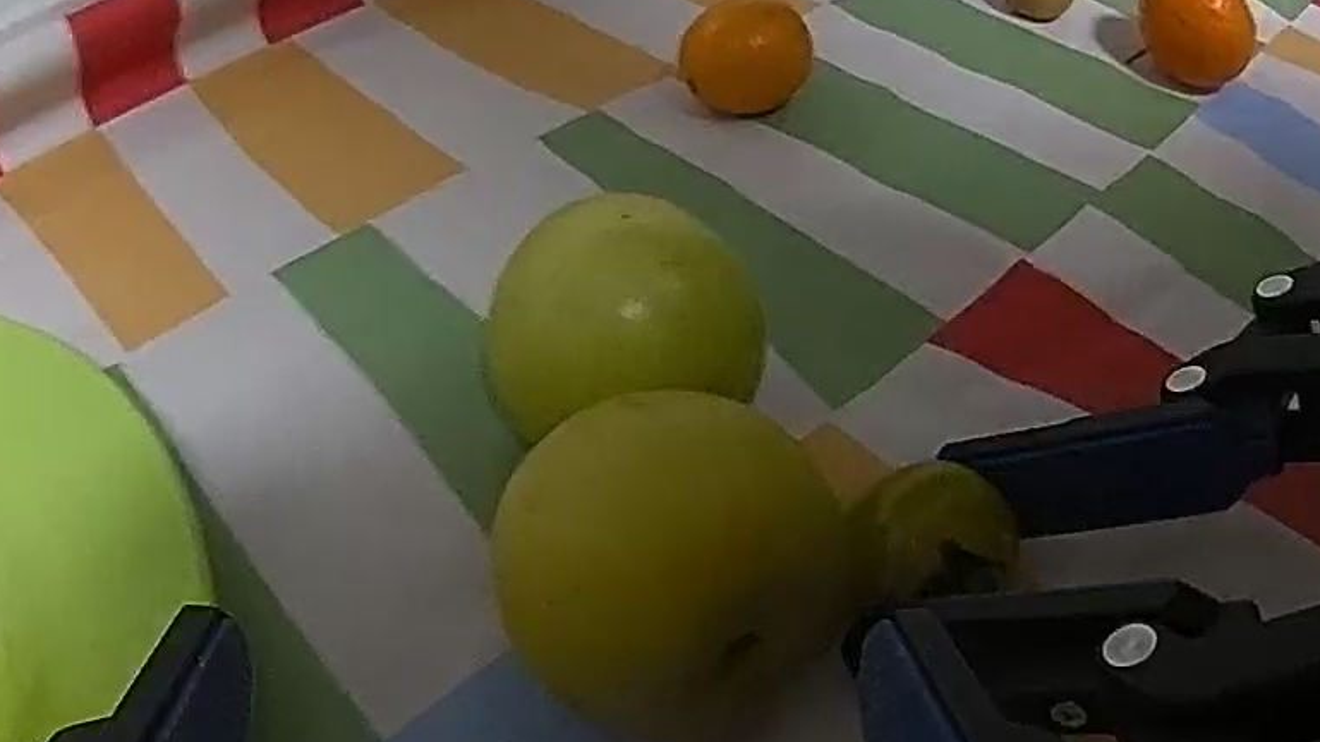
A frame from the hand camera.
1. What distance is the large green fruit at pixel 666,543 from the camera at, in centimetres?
Roughly 12.7 centimetres.
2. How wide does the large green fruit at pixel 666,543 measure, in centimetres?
Looks like 4.6 centimetres.
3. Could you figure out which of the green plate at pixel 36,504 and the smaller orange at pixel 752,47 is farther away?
The smaller orange lies farther out.
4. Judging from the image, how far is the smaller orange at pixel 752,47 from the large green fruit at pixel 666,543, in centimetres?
Best guess: 16.7 centimetres.
